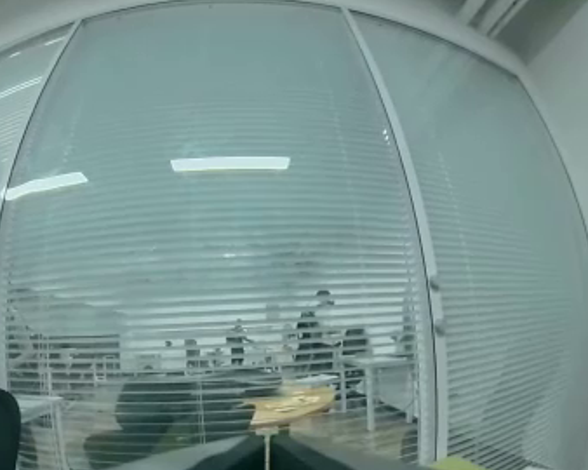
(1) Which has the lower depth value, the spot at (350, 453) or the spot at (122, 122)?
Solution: The spot at (350, 453)
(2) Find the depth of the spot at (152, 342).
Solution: 45.0 cm
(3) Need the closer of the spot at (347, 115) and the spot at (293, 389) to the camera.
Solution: The spot at (293, 389)
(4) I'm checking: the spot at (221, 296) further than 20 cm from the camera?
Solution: Yes
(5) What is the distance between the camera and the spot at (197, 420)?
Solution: 41.0 cm
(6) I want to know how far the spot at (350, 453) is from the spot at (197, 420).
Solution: 49.6 cm
